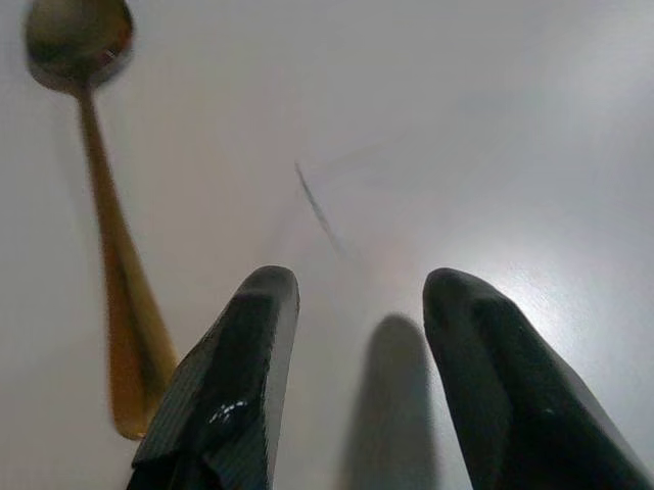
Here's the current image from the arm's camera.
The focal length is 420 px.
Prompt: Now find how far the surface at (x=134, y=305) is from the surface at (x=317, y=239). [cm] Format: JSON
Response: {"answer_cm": 5.5}

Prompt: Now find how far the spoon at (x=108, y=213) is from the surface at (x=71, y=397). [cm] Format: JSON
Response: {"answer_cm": 5.4}

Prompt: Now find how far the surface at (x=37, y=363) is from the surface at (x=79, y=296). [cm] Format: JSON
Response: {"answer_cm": 1.9}

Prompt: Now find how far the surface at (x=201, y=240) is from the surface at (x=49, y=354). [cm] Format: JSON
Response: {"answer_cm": 4.9}

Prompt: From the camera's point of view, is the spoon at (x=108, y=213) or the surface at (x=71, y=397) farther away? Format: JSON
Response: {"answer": "spoon at (x=108, y=213)"}

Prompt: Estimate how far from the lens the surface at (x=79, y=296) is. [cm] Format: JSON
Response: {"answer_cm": 11.6}

